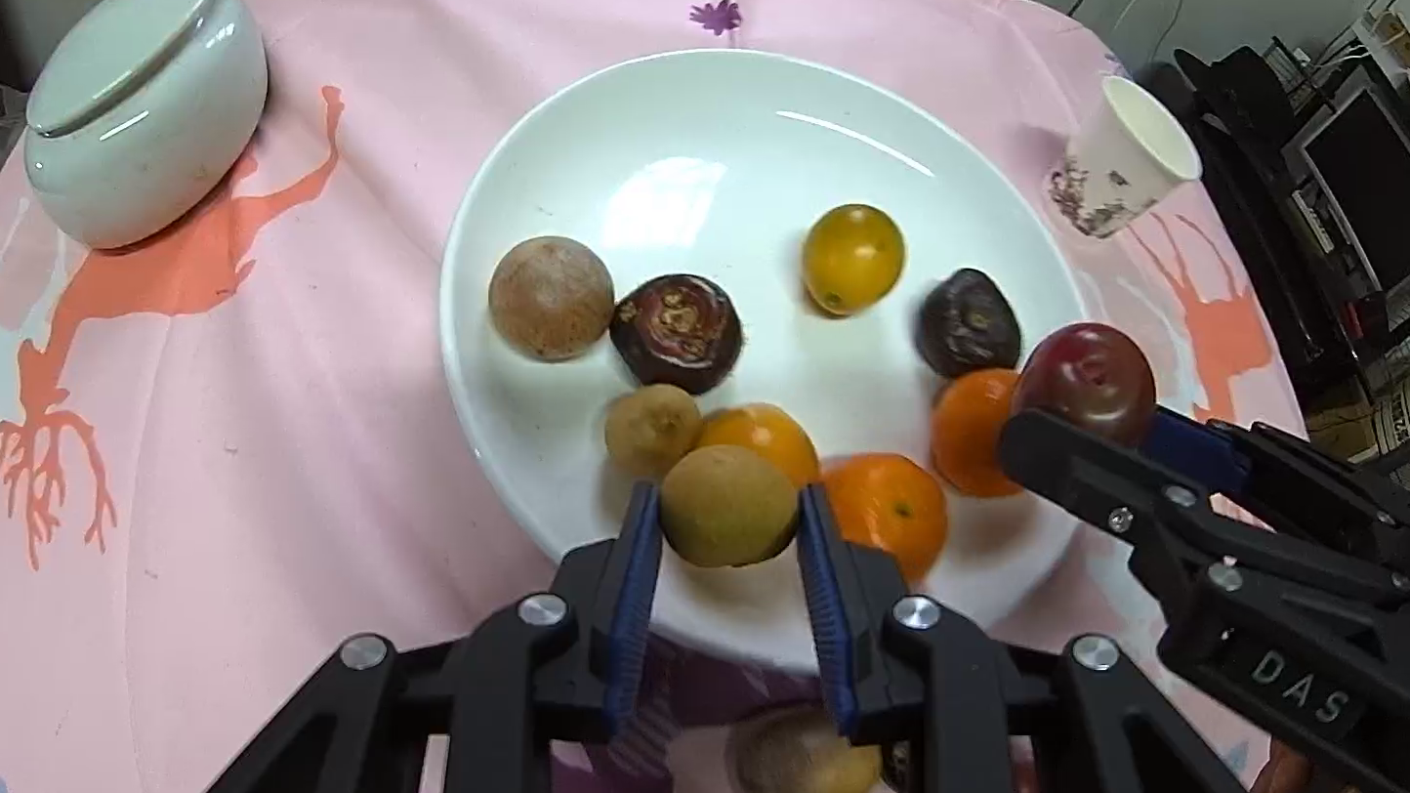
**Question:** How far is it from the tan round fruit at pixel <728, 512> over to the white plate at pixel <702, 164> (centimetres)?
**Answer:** 17.7 centimeters.

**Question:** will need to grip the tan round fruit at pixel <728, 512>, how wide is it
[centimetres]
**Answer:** 2.6 centimeters.

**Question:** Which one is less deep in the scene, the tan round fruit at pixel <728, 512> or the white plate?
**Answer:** The tan round fruit.

